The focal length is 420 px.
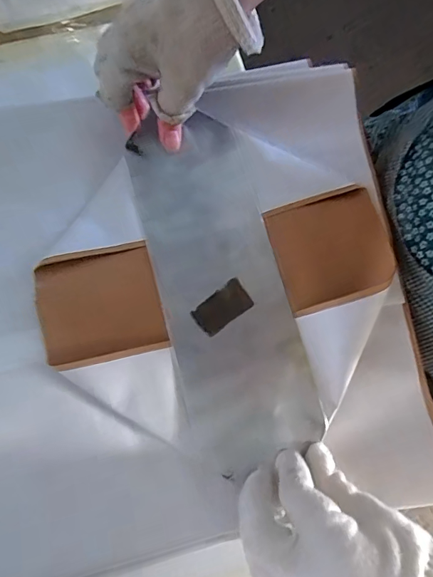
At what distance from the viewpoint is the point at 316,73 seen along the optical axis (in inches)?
14.63

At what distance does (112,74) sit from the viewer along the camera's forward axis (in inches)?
12.45

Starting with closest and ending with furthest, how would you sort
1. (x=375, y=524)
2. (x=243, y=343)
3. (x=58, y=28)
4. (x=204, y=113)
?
(x=375, y=524) → (x=243, y=343) → (x=204, y=113) → (x=58, y=28)

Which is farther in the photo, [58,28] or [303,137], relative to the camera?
[58,28]

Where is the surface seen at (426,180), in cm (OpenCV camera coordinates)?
(15.7, -8.1, 31.1)

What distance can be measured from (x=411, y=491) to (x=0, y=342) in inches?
12.35

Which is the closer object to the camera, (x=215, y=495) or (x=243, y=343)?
(x=215, y=495)

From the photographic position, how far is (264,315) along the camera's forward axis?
0.32 metres

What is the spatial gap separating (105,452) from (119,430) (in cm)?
1.8

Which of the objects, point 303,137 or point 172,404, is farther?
point 303,137

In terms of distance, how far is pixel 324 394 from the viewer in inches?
12.32

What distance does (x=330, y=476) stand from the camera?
277 millimetres

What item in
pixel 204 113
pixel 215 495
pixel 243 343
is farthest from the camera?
pixel 204 113

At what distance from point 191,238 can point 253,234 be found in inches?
1.99

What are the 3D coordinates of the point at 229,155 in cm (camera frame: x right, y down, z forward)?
(1.2, -11.6, 36.3)

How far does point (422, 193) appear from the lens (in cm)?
31.2

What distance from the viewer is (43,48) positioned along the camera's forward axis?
1.300 feet

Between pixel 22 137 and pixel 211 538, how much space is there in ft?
1.15

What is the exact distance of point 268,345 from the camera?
1.051 feet

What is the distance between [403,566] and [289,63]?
384mm

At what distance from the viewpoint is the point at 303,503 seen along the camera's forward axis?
242mm

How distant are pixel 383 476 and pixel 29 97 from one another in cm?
42.1

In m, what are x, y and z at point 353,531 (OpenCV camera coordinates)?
(0.075, 0.133, 0.227)
